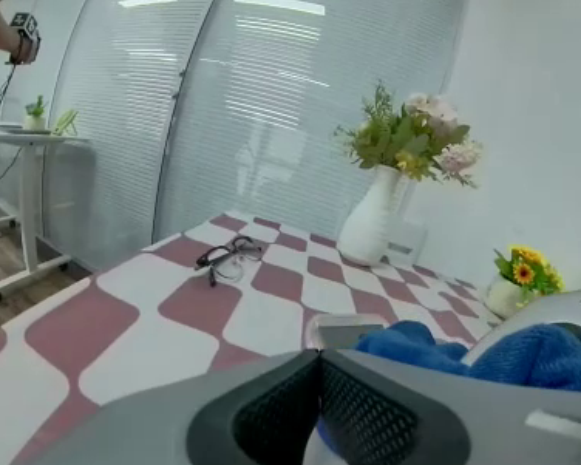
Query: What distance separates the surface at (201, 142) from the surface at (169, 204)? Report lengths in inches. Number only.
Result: 12.7
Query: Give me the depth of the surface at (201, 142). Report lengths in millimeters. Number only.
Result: 946
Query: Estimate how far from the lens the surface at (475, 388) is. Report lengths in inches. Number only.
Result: 2.2
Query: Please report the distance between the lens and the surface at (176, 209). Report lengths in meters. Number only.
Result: 1.033
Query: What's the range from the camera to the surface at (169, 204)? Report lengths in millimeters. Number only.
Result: 1033
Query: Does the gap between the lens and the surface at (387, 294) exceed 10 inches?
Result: yep
